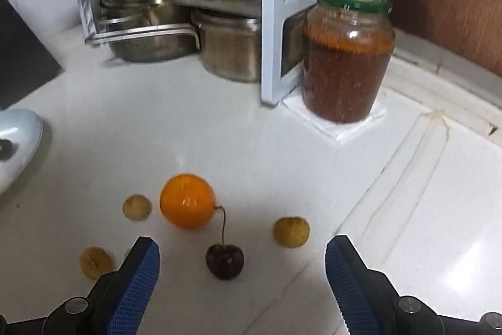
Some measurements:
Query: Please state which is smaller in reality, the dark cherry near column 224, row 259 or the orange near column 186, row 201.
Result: dark cherry
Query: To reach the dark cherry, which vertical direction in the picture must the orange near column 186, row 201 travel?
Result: down
